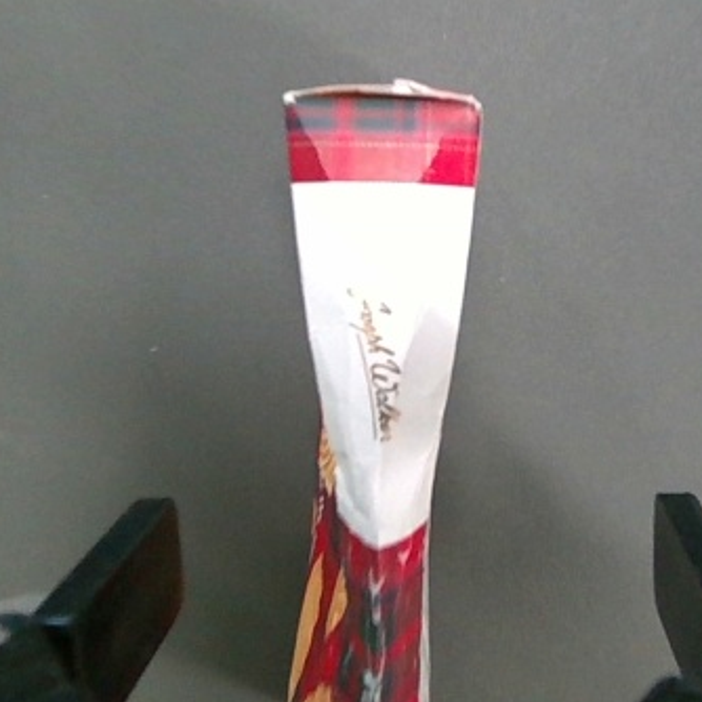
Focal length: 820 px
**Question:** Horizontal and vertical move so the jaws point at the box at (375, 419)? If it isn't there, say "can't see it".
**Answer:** Left by 7 millimeters, up by 15 millimeters

